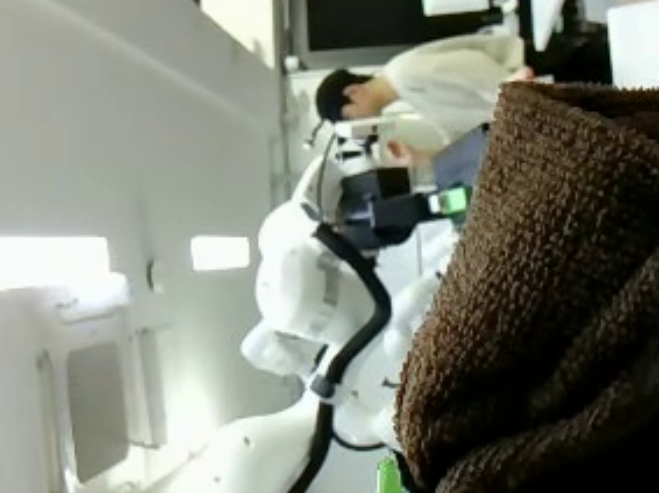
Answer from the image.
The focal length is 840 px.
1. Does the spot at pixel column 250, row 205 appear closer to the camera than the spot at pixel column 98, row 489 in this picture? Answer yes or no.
No
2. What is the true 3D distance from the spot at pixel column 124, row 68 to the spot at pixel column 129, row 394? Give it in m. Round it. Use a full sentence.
The vector from the spot at pixel column 124, row 68 to the spot at pixel column 129, row 394 has a length of 1.5 m.
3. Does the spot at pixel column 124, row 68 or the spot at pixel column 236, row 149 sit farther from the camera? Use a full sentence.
From the camera's viewpoint, the farther of the spot at pixel column 124, row 68 and the spot at pixel column 236, row 149 is the spot at pixel column 236, row 149.
